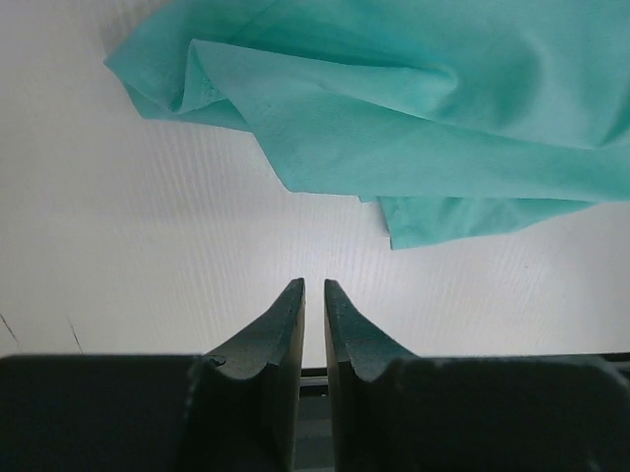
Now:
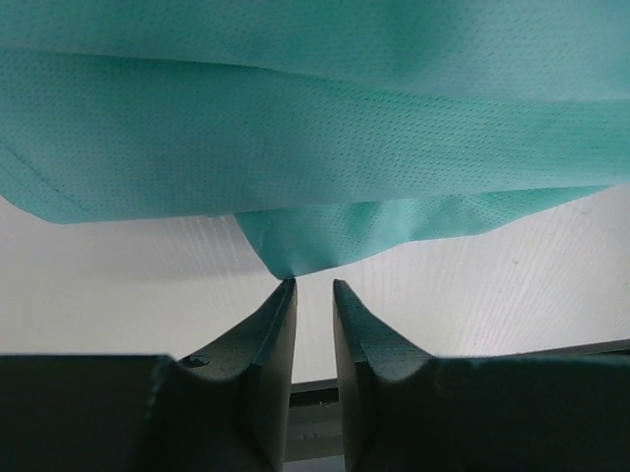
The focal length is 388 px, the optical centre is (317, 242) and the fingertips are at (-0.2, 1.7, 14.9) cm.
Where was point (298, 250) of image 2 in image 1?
[410, 228]
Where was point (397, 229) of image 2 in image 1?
[464, 224]
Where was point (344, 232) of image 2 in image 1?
[435, 220]
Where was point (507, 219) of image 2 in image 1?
[528, 221]
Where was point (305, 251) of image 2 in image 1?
[413, 230]
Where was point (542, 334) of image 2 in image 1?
[539, 339]
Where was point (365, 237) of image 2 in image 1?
[445, 226]
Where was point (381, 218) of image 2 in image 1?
[458, 213]
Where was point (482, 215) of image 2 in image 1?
[514, 218]
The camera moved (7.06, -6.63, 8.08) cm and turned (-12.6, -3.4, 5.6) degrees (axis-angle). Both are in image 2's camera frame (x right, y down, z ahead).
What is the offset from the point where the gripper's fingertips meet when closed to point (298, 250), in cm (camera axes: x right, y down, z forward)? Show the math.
In image 1: (410, 228)
Lens distortion: small
Corrected for the turn = (410, 228) rotated by (12.6, 3.4, -5.6) degrees = (432, 129)
Shift in x = 432 − 298 = 134 px
Pixels from centre = 432 − 317 = 115 px
Depth = (focal length × move right − pixels from centre × move ahead) / shift = (388 × 7.06 − 115 × 8.08) / 134 = (2739.28 − 929.2) / 134 = 1810.08 / 134 = 13.5 cm
Right of the camera = (x − centre x) × depth / focal length = (298 − 317) × 13.5 / 388 = -0.7 cm
Down from the camera = (y − centre y) × depth / focal length = (250 − 242) × 13.5 / 388 = 0.3 cm
Offset = (right, down, depth) − fingertips = (-0.7, 0.3, 13.5) − (-0.2, 1.7, 14.9) = (-0.5, -1.4, -1.4) cm
Would closing now pinch that exact spot? no
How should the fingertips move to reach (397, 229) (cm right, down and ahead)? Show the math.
In image 1: (464, 224)
Lens distortion: small
Corrected for the turn = (464, 224) rotated by (12.6, 3.4, -5.6) degrees = (491, 118)
Shift in y = 118 − 229 = -111 px
Pixels from centre = 118 − 242 = -124 px
Depth = (focal length × move down − pixels from centre × move ahead) / shift = (388 × (-6.63) − (-124) × 8.08) / (-111) = (-2572.44 − (-1001.92)) / (-111) = -1570.52 / (-111) = 14.1 cm
Right of the camera = (x − centre x) × depth / focal length = (397 − 317) × 14.1 / 388 = 2.9 cm
Down from the camera = (y − centre y) × depth / focal length = (229 − 242) × 14.1 / 388 = -0.5 cm
Offset = (right, down, depth) − fingertips = (2.9, -0.5, 14.1) − (-0.2, 1.7, 14.9) = (3.1, -2.2, -0.8) cm
Would closing now pinch that exact spot? no
